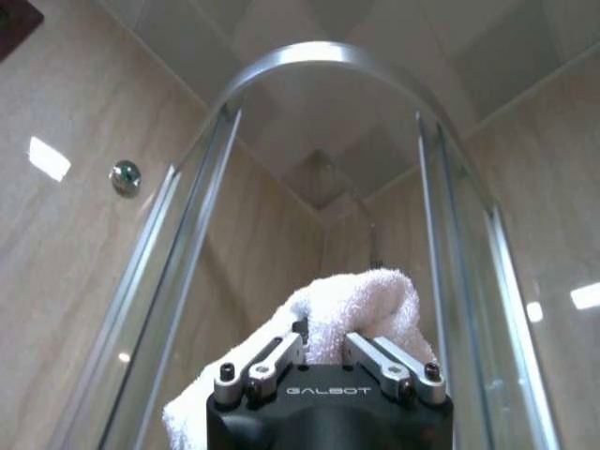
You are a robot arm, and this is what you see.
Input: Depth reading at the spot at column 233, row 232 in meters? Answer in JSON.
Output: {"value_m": 1.340}
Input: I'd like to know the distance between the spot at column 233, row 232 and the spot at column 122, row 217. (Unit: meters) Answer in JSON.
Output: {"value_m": 0.440}
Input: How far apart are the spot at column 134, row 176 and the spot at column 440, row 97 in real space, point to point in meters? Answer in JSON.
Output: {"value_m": 1.173}
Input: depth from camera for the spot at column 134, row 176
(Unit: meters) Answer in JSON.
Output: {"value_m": 1.075}
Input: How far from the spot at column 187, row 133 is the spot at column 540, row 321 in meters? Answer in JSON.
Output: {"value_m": 1.351}
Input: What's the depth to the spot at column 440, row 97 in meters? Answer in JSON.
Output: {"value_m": 1.199}
